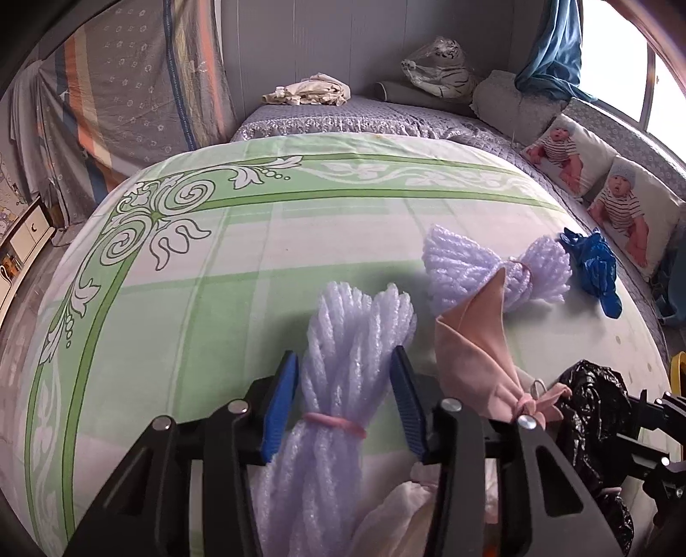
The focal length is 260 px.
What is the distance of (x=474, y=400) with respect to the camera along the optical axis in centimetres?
10.3

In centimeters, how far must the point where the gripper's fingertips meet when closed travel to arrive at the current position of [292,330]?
3.7

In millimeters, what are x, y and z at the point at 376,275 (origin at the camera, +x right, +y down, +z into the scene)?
(22, -11, 178)

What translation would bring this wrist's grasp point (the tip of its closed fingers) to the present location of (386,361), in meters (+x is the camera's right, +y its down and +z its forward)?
(0.018, -0.005, -0.022)

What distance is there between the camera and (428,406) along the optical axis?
0.07 meters

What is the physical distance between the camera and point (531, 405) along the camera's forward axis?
90 mm

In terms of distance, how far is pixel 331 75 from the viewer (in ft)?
4.70

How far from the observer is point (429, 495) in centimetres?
7.5

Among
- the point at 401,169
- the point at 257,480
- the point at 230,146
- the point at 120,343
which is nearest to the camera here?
the point at 257,480

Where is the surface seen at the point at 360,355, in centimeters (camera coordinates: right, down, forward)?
(0.7, 2.6, 10.7)

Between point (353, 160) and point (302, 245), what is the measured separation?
0.17 meters

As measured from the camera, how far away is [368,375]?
0.337 feet

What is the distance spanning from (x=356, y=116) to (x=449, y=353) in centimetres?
116.4

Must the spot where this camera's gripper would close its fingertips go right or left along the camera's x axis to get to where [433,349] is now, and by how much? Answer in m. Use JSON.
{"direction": "right", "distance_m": 0.052}

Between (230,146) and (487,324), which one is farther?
(230,146)

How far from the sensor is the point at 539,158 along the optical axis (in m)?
0.81

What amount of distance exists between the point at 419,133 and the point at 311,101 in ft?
2.20

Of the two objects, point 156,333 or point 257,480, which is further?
point 156,333

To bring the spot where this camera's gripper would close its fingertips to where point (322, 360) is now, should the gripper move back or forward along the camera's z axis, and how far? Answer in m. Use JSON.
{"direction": "back", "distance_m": 0.020}

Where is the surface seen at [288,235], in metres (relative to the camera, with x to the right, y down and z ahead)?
(-0.043, -0.044, 0.201)

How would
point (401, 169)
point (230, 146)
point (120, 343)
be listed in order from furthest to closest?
point (230, 146) > point (401, 169) > point (120, 343)

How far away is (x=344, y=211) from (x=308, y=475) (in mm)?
201

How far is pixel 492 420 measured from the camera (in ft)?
0.23

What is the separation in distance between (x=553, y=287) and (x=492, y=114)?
185.1 cm

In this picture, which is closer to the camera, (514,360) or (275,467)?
(275,467)

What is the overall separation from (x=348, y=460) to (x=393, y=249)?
0.15 m

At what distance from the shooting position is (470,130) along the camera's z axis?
1048 mm
